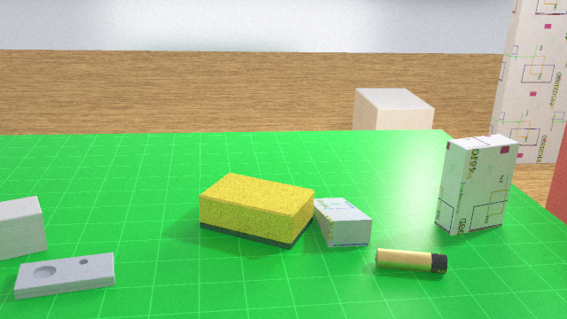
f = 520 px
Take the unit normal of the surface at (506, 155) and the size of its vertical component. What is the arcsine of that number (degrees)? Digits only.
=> 0
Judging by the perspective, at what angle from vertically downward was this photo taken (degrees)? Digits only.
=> 68
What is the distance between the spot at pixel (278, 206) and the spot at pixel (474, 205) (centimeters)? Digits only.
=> 21.2
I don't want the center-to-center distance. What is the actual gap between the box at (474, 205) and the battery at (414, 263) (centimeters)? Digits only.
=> 6.5
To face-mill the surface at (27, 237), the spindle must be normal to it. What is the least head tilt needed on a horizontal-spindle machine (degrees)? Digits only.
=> 0
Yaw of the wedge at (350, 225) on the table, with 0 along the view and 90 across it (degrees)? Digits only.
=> 9
